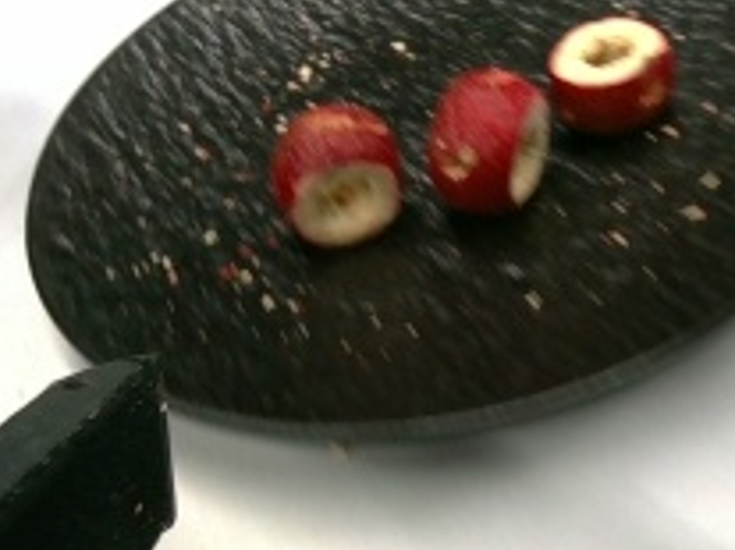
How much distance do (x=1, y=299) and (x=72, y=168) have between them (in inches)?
1.63

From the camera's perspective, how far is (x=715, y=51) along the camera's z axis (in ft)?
0.62

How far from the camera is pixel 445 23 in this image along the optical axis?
237 millimetres

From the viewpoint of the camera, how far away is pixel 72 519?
0.07m

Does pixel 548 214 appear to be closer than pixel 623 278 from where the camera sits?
No

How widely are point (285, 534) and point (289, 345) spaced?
38 millimetres

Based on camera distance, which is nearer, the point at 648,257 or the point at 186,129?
the point at 648,257

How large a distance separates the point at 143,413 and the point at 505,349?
0.08 m

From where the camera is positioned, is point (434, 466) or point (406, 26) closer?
point (434, 466)

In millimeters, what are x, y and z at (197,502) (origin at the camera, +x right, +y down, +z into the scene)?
(-35, 47, 160)

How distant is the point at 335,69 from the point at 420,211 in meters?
0.07

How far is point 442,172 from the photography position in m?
0.17

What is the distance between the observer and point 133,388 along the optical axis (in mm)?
84

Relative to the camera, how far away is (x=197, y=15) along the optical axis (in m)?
0.26

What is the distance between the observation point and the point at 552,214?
17.6 centimetres

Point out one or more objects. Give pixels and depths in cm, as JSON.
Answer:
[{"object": "plate", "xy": [221, 349], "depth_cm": 16.4}]

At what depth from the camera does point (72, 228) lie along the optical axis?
0.657 ft

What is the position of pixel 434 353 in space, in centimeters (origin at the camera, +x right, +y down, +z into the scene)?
(1.3, 1.5, 15.0)
